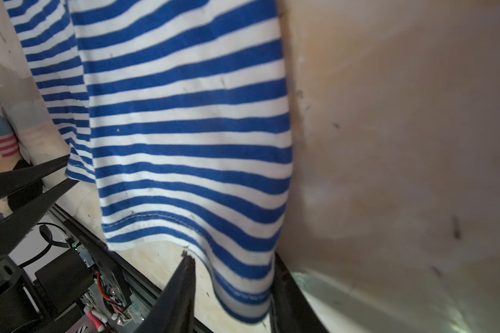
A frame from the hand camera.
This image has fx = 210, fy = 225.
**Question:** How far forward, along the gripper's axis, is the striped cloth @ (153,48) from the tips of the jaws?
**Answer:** 1.7 cm

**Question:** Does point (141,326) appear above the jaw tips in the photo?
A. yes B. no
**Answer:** B

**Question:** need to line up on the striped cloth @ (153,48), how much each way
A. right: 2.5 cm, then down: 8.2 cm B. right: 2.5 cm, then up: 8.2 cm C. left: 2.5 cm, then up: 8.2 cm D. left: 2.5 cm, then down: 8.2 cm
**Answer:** C

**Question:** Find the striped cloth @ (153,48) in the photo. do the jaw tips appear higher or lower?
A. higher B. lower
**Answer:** B

